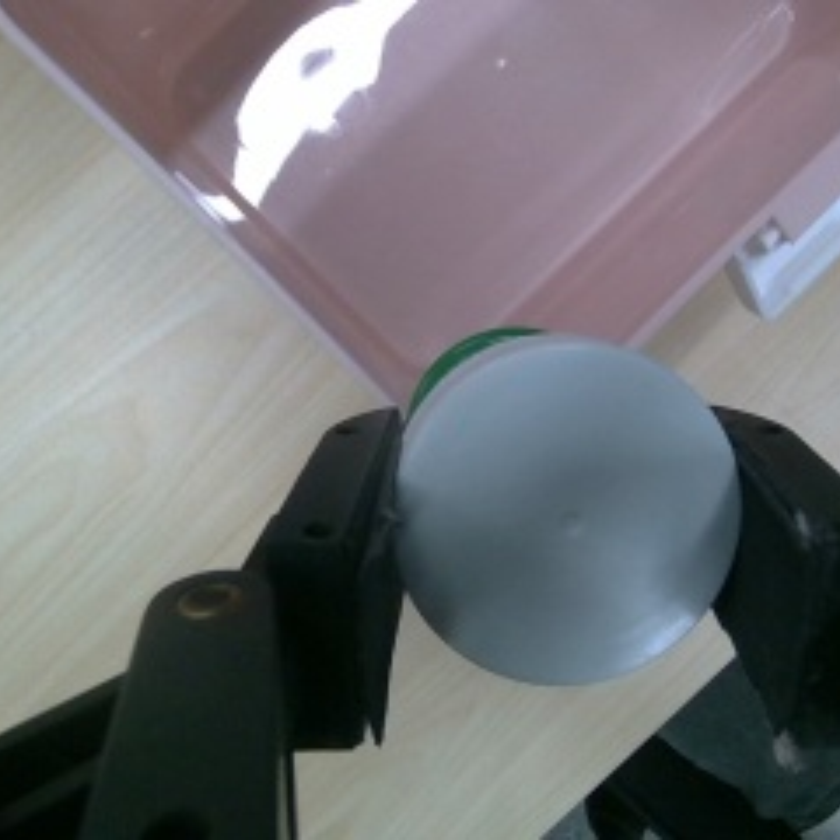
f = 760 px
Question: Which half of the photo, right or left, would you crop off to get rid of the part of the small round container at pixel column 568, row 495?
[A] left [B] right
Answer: B

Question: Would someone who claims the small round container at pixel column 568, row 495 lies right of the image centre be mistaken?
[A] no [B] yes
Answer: A

